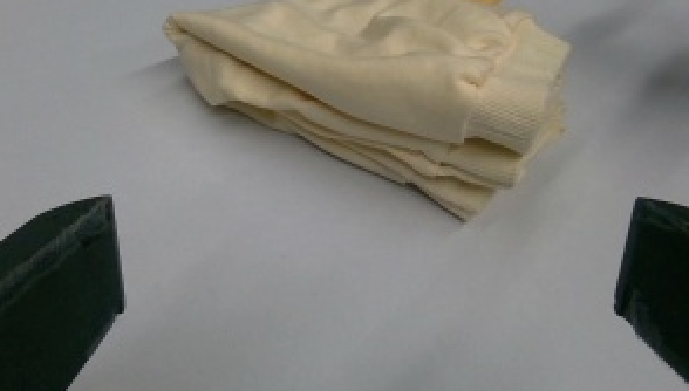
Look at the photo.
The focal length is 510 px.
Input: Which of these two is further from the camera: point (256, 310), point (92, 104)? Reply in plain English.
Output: Point (92, 104) is the more distant one.
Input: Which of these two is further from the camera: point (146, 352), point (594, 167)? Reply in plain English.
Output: Point (594, 167) is the more distant one.
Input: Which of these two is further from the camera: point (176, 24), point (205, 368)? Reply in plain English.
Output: Point (176, 24) is the more distant one.
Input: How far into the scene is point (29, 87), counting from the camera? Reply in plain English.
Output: Somewhere near 27.9 centimetres.
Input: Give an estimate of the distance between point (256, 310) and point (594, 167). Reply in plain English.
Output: Somewhere around 20.4 centimetres.
